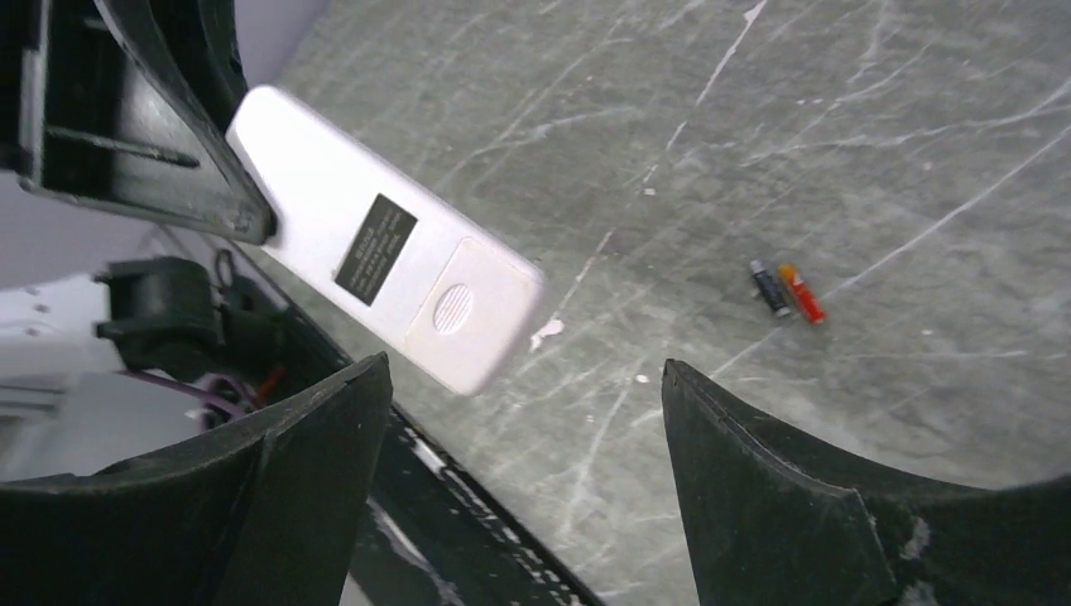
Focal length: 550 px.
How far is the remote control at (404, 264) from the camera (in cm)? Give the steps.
True size ≈ 13.1 cm
Opposite edges: (226, 136), (518, 346)
Apparent size = √((518 − 226)² + (346 − 136)²) = 360 px
Depth = focal length × true size ÷ apparent size = 550 × 13.1 ÷ 360 = 20.0 cm
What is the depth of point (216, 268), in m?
0.59
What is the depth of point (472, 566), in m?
0.39
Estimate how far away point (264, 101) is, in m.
0.19
